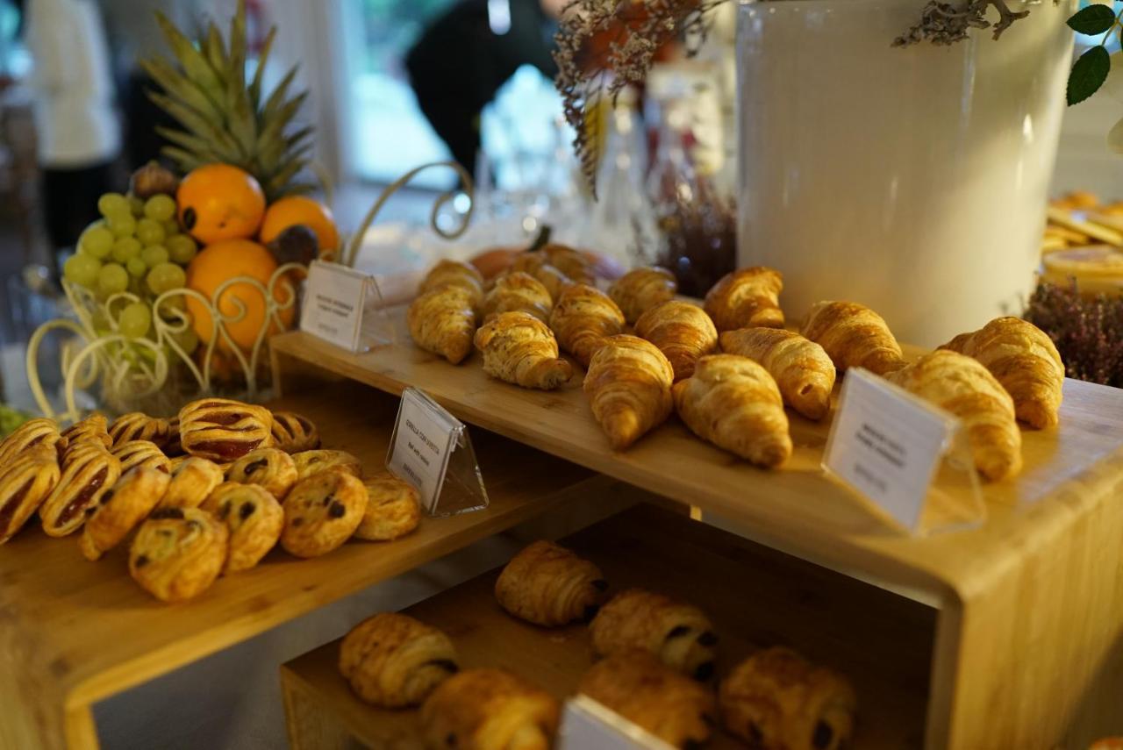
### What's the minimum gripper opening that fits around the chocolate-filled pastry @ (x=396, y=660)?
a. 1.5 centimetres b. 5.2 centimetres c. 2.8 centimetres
b. 5.2 centimetres

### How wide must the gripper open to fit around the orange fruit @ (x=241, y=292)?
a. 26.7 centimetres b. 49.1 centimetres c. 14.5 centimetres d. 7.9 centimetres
d. 7.9 centimetres

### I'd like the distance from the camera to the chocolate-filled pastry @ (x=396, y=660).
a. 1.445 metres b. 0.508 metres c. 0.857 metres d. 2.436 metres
c. 0.857 metres

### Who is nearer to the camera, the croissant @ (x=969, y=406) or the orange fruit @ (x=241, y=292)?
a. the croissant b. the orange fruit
a. the croissant

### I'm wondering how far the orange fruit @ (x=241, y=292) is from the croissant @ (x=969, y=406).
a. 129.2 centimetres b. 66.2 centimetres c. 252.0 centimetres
b. 66.2 centimetres

